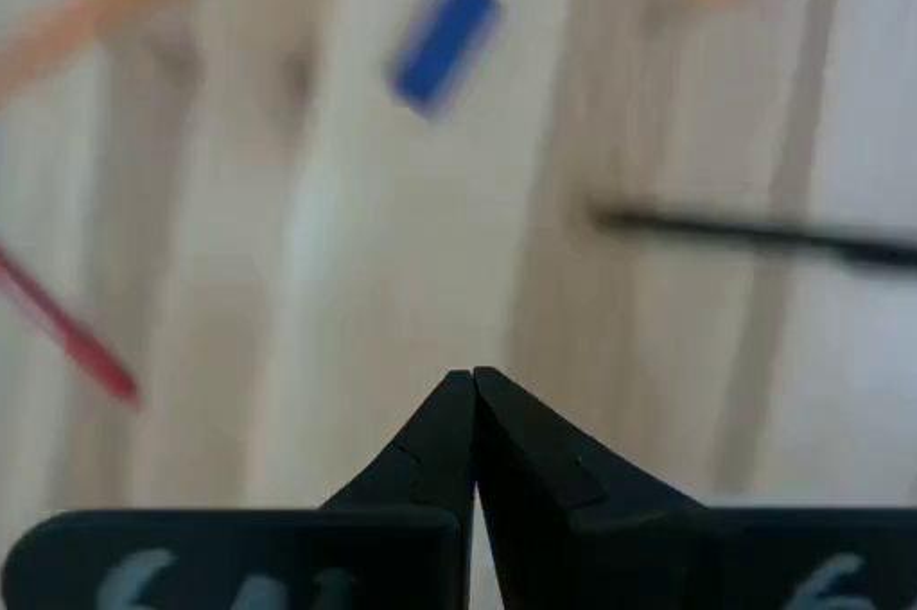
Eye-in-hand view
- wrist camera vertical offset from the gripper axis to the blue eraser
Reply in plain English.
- That's 6.9 centimeters up, gripper frame.
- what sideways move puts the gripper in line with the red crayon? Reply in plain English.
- Approximately 14.4 centimeters left.
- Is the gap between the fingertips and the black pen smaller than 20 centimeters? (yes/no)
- Yes
